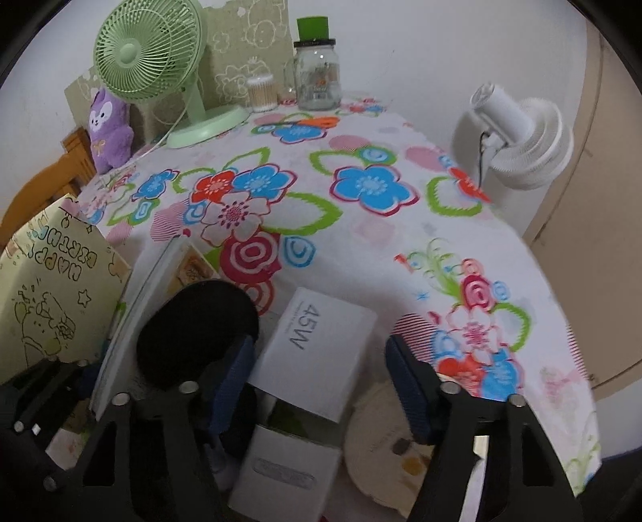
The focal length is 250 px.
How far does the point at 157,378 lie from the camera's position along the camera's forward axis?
9.3 centimetres

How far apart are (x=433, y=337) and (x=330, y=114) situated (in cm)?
38.9

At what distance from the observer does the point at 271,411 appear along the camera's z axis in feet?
0.366

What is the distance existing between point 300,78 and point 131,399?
0.475 meters

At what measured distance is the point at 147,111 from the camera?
1.258ft

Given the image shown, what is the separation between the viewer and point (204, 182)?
0.252 meters

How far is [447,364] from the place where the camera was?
0.120 meters

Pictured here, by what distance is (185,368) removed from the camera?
10.0cm

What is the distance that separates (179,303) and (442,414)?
0.123m

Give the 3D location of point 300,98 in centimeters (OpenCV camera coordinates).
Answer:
(-3.3, -31.9, 36.4)

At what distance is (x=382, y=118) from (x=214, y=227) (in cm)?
32.4

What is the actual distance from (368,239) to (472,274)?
8.2 cm

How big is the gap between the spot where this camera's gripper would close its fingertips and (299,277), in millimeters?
50

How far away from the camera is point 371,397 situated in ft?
0.362

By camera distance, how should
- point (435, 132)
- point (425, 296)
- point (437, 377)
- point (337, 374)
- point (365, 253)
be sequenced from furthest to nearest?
point (435, 132)
point (365, 253)
point (425, 296)
point (337, 374)
point (437, 377)

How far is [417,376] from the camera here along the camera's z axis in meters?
0.080

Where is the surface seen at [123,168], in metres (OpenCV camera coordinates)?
(-0.408, -0.223, 0.358)

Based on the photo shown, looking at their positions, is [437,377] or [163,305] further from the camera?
[163,305]

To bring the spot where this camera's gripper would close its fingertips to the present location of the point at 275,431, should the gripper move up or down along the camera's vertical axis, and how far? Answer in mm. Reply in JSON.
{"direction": "down", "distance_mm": 30}

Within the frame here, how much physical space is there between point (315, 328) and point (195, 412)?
6.6cm

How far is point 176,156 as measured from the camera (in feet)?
1.064

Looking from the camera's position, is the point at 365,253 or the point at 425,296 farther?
the point at 365,253

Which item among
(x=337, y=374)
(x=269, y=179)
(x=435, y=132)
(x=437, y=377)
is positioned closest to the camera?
(x=437, y=377)

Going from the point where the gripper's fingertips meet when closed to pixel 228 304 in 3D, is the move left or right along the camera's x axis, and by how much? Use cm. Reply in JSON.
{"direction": "left", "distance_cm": 4.6}

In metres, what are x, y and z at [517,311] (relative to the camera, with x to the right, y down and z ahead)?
(0.141, 0.026, 0.132)

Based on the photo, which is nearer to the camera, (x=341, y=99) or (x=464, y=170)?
(x=341, y=99)

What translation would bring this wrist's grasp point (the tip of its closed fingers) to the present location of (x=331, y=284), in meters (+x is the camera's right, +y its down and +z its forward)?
(0.007, -0.031, 0.029)
